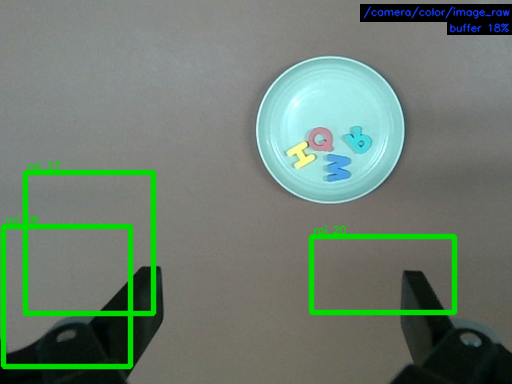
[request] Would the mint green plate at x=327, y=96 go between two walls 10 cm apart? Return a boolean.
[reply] false
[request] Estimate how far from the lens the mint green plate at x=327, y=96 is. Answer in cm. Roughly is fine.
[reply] 57 cm
